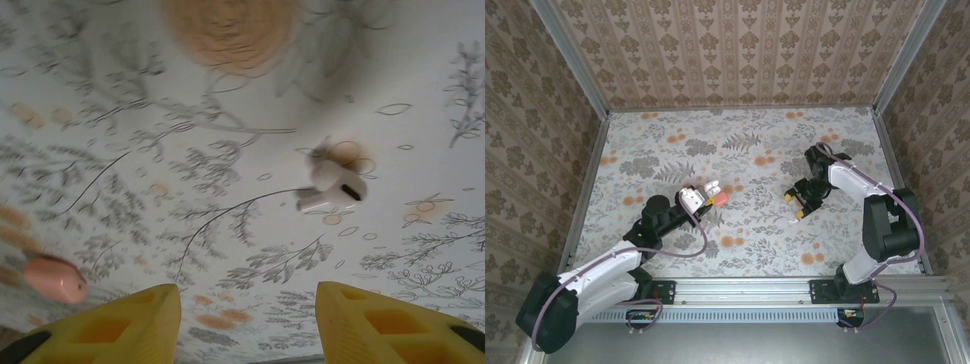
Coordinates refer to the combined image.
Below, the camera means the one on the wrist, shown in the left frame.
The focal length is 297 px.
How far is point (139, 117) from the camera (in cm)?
12.1
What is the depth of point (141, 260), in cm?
22.4
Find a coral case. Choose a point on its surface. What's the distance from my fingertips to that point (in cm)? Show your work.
Where the fingertips would meet: pixel (248, 294), depth ≈ 9.3 cm
Coral case: pixel (53, 278), depth ≈ 24.4 cm
Ahead = object depth - fingertip depth = 24.4 - 9.3 = 15.1 cm
Right of the fingertips ≈ -16.1 cm
Down from the fingertips ≈ 4.5 cm
Distance = √(ahead² + right² + down²) = √(15.1² + (-16.1)² + 4.5²) = 22.5 cm
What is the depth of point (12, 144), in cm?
15.1
